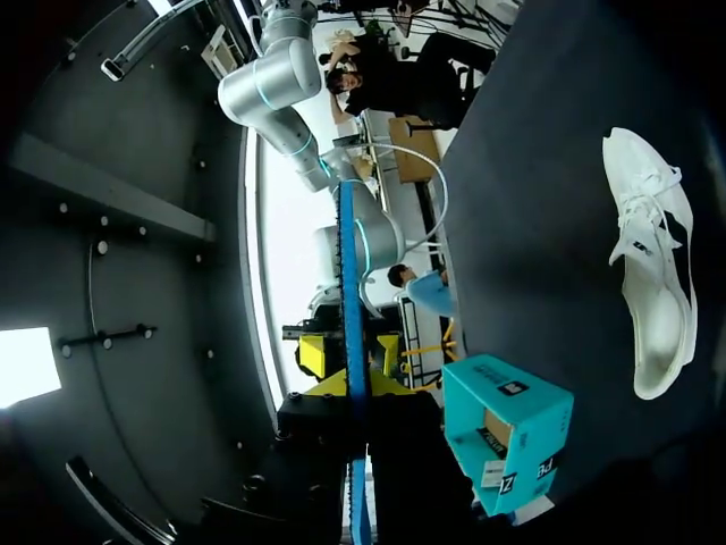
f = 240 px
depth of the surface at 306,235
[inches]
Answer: It's roughly 127.8 inches from the lens.
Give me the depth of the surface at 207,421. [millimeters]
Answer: Depth: 2201 millimeters.
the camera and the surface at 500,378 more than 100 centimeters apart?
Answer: no
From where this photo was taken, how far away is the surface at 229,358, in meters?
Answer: It's 2.911 meters away.
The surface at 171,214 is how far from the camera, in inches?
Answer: 75.1 inches from the camera.
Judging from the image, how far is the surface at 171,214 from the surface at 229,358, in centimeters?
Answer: Just about 208.6 centimeters.
